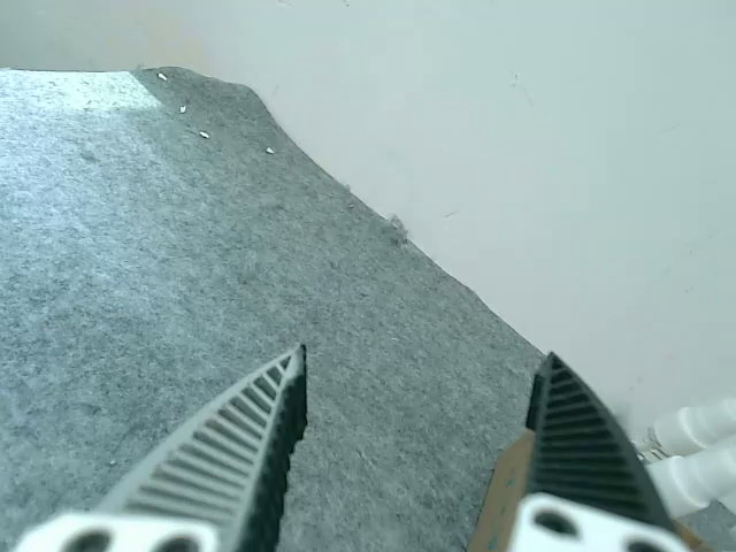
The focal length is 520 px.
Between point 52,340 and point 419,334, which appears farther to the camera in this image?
point 419,334

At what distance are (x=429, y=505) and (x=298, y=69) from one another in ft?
1.26

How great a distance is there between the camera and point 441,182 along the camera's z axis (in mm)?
446

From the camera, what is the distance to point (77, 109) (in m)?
0.36

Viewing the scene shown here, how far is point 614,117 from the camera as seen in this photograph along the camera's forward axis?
36.9cm

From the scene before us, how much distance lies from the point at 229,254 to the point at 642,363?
0.33 meters

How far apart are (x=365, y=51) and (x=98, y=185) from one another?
24.3 cm

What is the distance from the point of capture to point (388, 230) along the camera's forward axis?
1.440 feet

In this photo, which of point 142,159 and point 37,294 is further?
point 142,159

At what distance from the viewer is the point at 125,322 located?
265 mm

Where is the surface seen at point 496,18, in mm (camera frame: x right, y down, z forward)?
(96, -190, 378)

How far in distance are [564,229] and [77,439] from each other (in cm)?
35.4

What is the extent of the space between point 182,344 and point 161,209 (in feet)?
0.35

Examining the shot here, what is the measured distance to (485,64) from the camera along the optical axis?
0.40 meters

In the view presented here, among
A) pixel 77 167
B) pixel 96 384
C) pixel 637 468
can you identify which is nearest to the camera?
pixel 637 468

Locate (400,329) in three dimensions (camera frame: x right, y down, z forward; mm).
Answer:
(26, 33, 358)

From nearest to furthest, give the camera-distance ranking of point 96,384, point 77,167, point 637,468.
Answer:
point 637,468 < point 96,384 < point 77,167

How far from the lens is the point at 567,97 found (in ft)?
1.25

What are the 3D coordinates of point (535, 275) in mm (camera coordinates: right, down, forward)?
(144, -6, 436)

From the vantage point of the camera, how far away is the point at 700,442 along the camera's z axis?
0.23m

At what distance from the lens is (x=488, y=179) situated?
426 mm

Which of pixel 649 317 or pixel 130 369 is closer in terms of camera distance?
pixel 130 369

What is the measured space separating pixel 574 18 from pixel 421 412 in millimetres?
281
